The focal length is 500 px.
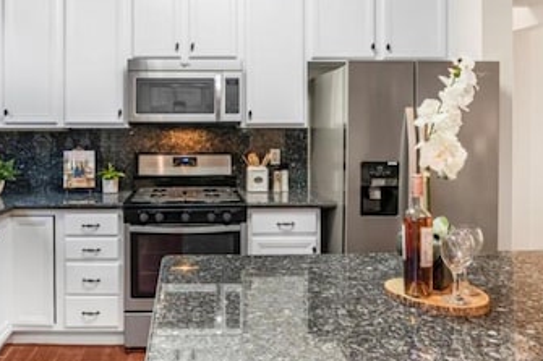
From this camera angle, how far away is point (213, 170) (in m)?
3.77

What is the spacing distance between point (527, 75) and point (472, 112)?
259cm

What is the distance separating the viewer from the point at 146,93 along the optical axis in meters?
3.27

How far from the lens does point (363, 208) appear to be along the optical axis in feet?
10.2

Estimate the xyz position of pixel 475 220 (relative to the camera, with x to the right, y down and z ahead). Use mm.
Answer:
(1168, 217, 3237)

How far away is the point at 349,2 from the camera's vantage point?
3.52 metres

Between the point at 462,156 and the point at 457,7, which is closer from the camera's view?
the point at 462,156

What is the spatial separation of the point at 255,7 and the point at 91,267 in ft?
6.77

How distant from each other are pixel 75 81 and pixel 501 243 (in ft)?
9.91

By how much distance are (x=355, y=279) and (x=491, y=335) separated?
18.6 inches

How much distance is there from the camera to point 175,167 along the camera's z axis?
371cm

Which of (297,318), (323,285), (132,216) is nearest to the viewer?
(297,318)

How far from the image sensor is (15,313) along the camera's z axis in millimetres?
3039

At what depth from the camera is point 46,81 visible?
10.5ft

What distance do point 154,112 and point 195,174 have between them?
2.11ft

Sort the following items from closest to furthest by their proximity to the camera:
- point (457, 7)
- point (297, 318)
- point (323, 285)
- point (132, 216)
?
point (297, 318) → point (323, 285) → point (132, 216) → point (457, 7)

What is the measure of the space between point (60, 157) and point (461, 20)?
3023mm

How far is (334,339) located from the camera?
4.03 feet

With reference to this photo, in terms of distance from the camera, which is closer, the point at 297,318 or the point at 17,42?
the point at 297,318

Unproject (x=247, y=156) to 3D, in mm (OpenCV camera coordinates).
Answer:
(-197, -189, 3781)

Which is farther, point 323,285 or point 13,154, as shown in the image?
point 13,154

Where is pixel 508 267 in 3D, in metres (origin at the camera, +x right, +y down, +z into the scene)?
(0.78, 0.28, 1.89)

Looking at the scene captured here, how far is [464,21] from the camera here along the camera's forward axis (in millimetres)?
3547
